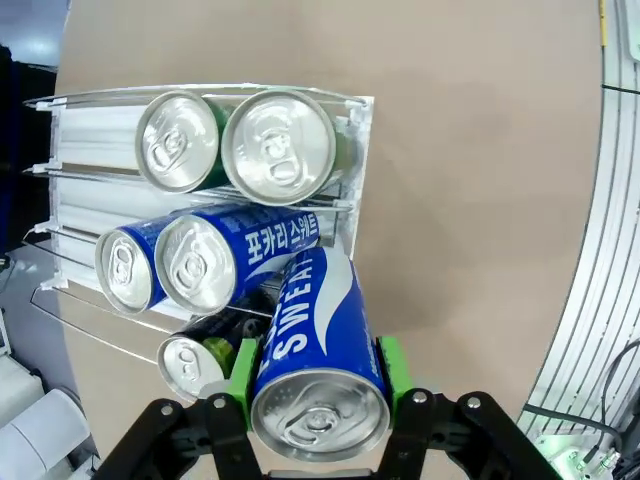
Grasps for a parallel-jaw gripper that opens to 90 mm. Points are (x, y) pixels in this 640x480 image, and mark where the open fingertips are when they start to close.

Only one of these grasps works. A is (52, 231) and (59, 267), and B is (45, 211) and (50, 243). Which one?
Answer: B

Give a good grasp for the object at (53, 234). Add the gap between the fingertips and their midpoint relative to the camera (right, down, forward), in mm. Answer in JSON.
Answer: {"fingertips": [[49, 214], [49, 238]], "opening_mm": 33, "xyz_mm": [-344, -21, 362]}

